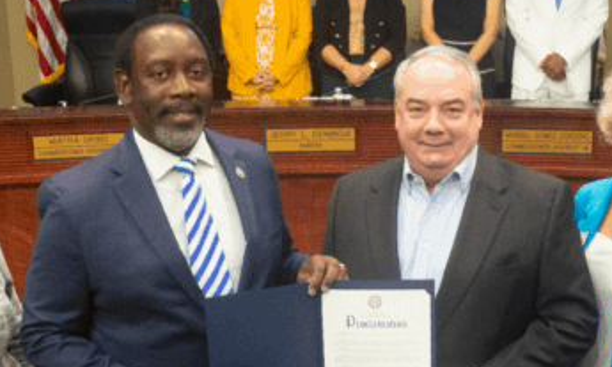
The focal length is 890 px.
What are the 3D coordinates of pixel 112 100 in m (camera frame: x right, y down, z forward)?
(-1.12, -0.48, 5.43)

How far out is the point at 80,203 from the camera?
5.10 feet

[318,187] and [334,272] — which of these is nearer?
[334,272]

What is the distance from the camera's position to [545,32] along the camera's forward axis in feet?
16.4

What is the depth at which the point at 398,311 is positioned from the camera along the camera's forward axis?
1.46 m

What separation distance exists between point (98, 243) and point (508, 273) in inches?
27.7

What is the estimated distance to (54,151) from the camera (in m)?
4.58

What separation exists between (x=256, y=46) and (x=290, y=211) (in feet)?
3.38

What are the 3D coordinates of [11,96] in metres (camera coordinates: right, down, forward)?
(-2.36, -0.68, 7.59)

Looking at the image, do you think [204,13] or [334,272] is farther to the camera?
[204,13]

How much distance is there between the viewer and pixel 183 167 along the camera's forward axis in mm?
1629

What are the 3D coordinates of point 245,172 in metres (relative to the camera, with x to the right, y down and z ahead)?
(-0.11, -0.02, 1.72)

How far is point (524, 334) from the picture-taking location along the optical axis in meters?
1.56

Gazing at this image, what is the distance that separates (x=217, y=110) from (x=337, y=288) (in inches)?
119

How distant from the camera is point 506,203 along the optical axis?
156 cm

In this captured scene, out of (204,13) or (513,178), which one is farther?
(204,13)

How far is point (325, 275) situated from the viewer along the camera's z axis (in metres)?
1.51

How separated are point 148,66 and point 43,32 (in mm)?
6110

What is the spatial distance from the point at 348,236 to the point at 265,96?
3346mm

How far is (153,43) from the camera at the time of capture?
61.7 inches

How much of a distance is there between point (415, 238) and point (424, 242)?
0.07ft
